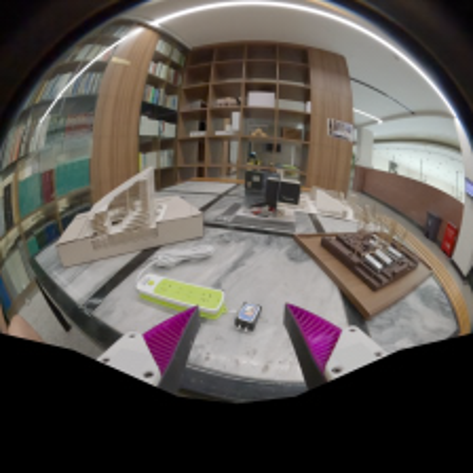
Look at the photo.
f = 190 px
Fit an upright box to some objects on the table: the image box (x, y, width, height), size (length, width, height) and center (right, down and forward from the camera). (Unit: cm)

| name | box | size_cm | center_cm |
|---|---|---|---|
| green white power strip | [137, 275, 89, 44] | [20.3, 5.7, 2.9] | [-12.1, 12.9, 36.0] |

